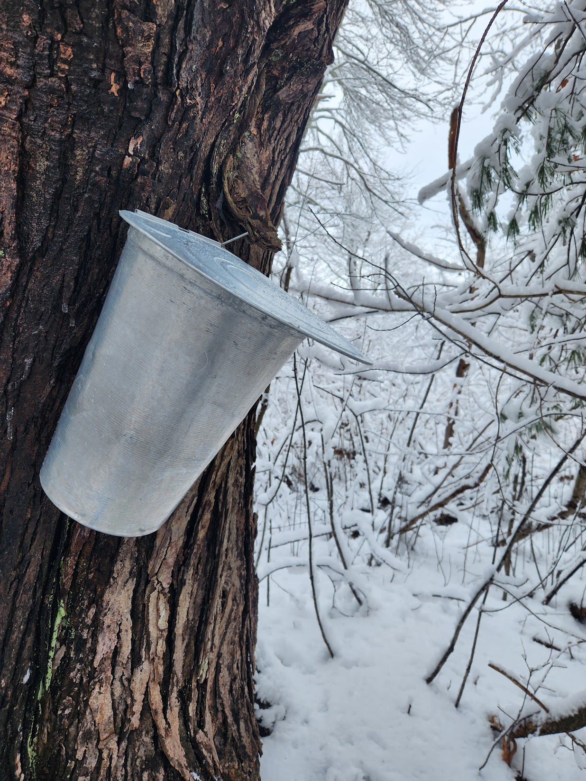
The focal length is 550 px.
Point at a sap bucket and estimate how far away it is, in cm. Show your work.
Position in the image: (169, 376)
Endpoints: (80, 521), (237, 258)
Span in pixels = √((237 - 80)² + (521 - 258)²) = 306 px
Physical span ≈ 29.9 cm
Distance from the camera = focal length · physical span / span in pixels = 550 · 29.9 / 306 = 53.7 cm
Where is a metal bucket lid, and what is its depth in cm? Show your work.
Position in the image: (239, 279)
Endpoints: (122, 212), (370, 364)
Span in pixels = √((370 - 122)² + (364 - 212)²) = 291 px
Physical span ≈ 26.7 cm
Distance from the camera = focal length · physical span / span in pixels = 550 · 26.7 / 291 = 50.5 cm
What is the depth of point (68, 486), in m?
0.57
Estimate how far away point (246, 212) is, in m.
0.68
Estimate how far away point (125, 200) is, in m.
0.58
